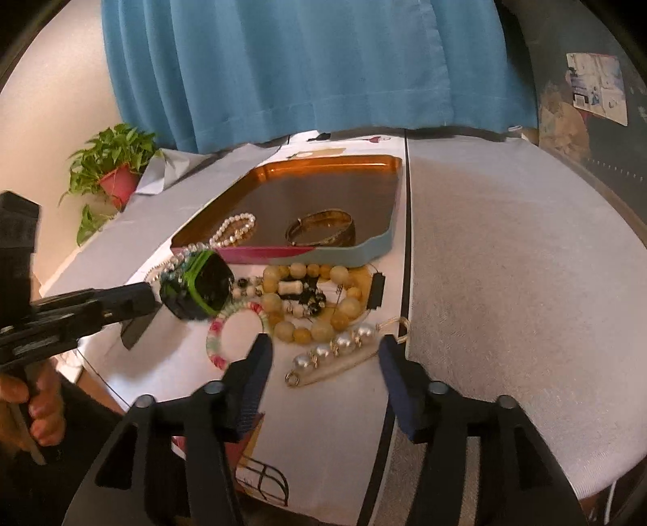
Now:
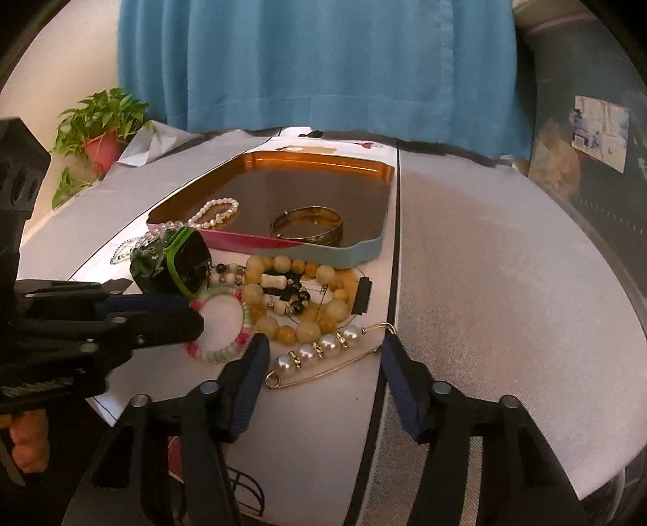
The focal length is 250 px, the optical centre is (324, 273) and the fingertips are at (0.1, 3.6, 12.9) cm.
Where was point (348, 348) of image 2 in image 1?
[363, 345]
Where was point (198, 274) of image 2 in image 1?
[224, 290]
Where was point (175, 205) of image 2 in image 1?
[196, 227]
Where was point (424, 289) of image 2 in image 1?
[437, 278]
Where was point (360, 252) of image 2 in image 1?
[371, 248]
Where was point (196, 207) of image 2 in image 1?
[216, 226]
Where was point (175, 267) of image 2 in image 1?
[196, 289]
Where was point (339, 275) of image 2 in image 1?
[351, 274]
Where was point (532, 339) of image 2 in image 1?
[550, 317]
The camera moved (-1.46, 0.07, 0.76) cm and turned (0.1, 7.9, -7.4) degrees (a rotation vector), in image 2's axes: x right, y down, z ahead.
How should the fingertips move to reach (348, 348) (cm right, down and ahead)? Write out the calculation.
In image 1: (363, 345)
Lens distortion: small
Corrected for the turn = (363, 345) rotated by (-0.1, -7.9, 7.4) degrees = (319, 347)
Disparity in x = 319 − 348 = -29 px
Pixels from centre = 319 − 324 = -5 px
Depth = (focal length × move right − pixels from centre × move ahead) ÷ disparity = (250 × (-1.46) − (-5) × 0.76) ÷ (-29) = (-365 − (-3.8)) ÷ (-29) = -361.2 ÷ (-29) = 12.5 cm
Right of the camera = (x − centre x) × depth ÷ focal length = (348 − 324) × 12.5 ÷ 250 = 1.2 cm
Down from the camera = (y − centre y) × depth ÷ focal length = (348 − 273) × 12.5 ÷ 250 = 3.8 cm
From the fingertips = (right, down, depth) − fingertips = (1.2, 3.8, 12.5) − (0.1, 3.6, 12.9) = (1.1, 0.2, -0.4) cm
Would closing now pinch that exact spot? yes
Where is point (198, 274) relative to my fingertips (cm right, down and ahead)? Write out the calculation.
In image 1: (224, 290)
Lens distortion: too large to triangulate
Estimated depth ≈ 15.6 cm
Right of the camera ≈ -8.7 cm
Down from the camera ≈ 0.1 cm
From the fingertips = (right, down, depth) − fingertips = (-8.7, 0.1, 15.6) − (0.1, 3.6, 12.9) = (-8.8, -3.5, 2.7) cm
Would closing now pinch that exact spot? no
